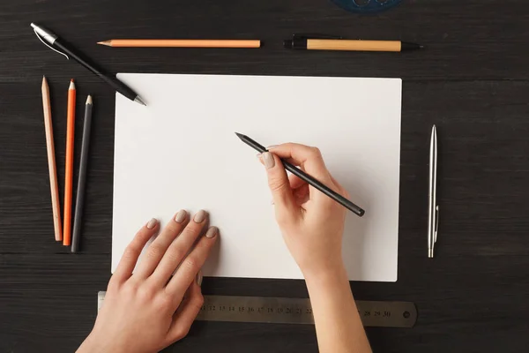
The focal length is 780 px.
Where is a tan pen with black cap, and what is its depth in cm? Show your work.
Location: (345, 44)
Opposite edges: (283, 42), (422, 46)
Size in pixels = √((422 - 283)² + (46 - 42)²) = 139 px
True size ≈ 14.2 cm
Distance = focal length · true size / size in pixels = 780 · 14.2 / 139 = 79.7 cm
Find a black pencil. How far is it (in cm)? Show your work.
Location: (82, 178)
Opposite edges: (75, 251), (89, 95)
Size in pixels = √((89 - 75)² + (251 - 95)²) = 157 px
True size ≈ 16.1 cm
Distance = focal length · true size / size in pixels = 780 · 16.1 / 157 = 80.0 cm
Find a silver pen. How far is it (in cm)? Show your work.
Location: (433, 196)
Opposite edges: (431, 256), (435, 125)
Size in pixels = √((435 - 431)² + (256 - 125)²) = 131 px
True size ≈ 13.4 cm
Distance = focal length · true size / size in pixels = 780 · 13.4 / 131 = 79.8 cm
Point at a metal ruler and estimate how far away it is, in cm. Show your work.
Location: (298, 310)
Opposite edges: (100, 304), (414, 315)
Size in pixels = √((414 - 100)² + (315 - 304)²) = 314 px
True size ≈ 32.7 cm
Distance = focal length · true size / size in pixels = 780 · 32.7 / 314 = 81.2 cm
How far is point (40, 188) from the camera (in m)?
0.816
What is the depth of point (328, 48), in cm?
79.8
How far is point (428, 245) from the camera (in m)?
0.801
